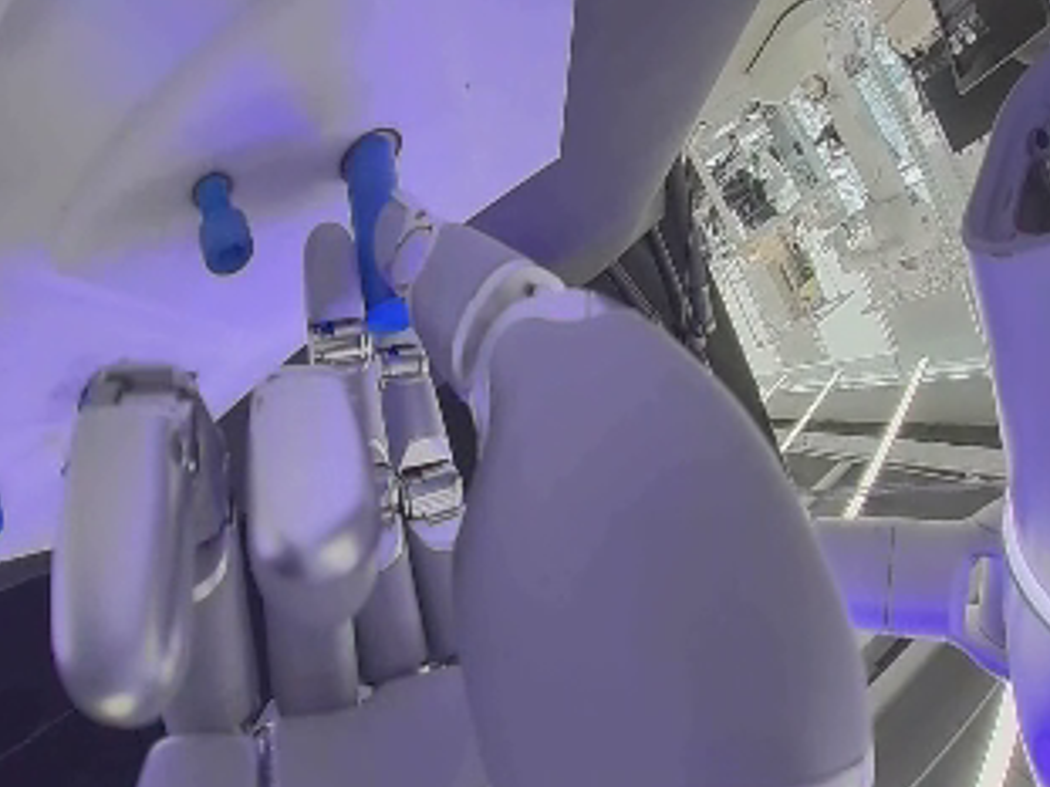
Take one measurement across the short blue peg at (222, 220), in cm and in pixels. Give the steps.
True span ≈ 2.4 cm
Opposite edges: (216, 170), (230, 273)
Apparent span = √((230 − 216)² + (273 − 170)²) = 104 px
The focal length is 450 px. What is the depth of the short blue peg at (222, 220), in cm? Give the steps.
Distance = focal length × true span ÷ apparent span = 450 × 2.4 ÷ 104 = 10.4 cm
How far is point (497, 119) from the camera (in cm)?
17.6
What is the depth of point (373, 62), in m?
0.11
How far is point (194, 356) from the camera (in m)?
0.16
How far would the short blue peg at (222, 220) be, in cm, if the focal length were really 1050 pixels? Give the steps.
Distance = focal length × true span ÷ apparent span = 1050 × 2.4 ÷ 104 = 24.2 cm
